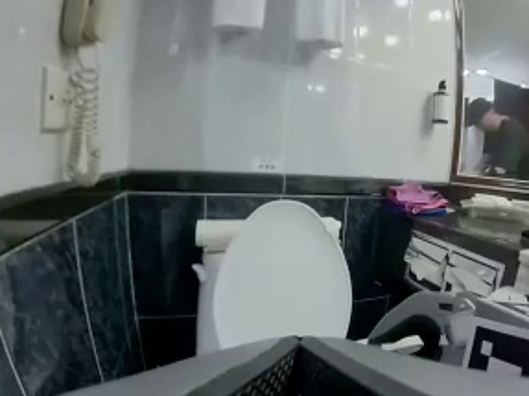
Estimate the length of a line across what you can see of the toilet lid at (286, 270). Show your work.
True span ≈ 31.9 cm
Endpoints: (219, 277), (345, 265)
Span in pixels = √((345 − 219)² + (277 − 265)²) = 127 px
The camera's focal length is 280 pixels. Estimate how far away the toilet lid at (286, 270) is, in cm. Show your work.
Depth = focal length × true span ÷ span in pixels = 280 × 31.9 ÷ 127 = 70.3 cm
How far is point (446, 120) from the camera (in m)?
0.937
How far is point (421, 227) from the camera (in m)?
0.772
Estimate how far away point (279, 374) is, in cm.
8.7
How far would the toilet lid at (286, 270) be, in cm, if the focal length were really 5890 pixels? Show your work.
Depth = focal length × true span ÷ span in pixels = 5890 × 31.9 ÷ 127 = 1479.5 cm
